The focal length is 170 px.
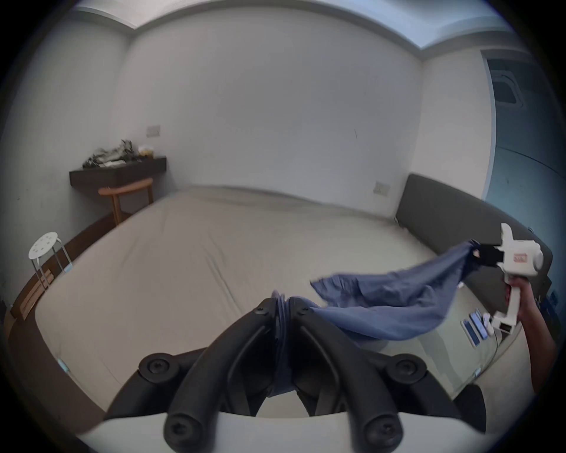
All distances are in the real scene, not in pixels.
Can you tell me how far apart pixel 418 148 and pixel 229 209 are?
1.770 m

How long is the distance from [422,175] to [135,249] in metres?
2.003

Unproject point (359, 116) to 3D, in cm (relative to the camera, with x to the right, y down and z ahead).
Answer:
(63.5, -92.2, 111.3)

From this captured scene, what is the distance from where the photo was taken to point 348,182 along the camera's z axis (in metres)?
1.365

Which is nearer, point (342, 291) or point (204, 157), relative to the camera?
point (342, 291)

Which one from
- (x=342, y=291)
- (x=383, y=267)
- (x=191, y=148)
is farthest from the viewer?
(x=191, y=148)

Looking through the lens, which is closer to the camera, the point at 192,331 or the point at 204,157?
the point at 192,331

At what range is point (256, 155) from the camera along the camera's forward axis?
4.133ft

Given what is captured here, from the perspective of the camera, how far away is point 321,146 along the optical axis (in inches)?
48.66

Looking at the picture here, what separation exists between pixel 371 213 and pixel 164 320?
166.4 centimetres

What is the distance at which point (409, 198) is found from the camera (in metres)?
1.272

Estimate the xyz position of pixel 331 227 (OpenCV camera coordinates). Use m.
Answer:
(0.293, 0.004, 0.989)

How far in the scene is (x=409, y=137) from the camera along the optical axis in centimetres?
115.9

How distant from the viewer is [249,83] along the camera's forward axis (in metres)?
0.987

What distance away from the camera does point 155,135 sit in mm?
1101

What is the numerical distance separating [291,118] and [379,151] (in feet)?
2.688

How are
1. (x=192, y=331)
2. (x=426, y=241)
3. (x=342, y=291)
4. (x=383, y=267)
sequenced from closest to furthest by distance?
(x=192, y=331) < (x=342, y=291) < (x=383, y=267) < (x=426, y=241)

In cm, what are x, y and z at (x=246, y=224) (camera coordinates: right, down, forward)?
(-18.8, -1.5, 84.1)

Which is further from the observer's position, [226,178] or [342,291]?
[226,178]

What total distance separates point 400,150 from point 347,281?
1447mm

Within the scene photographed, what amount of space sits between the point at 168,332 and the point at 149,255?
1.094 feet

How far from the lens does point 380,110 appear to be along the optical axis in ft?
3.504

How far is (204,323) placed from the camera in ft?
1.103
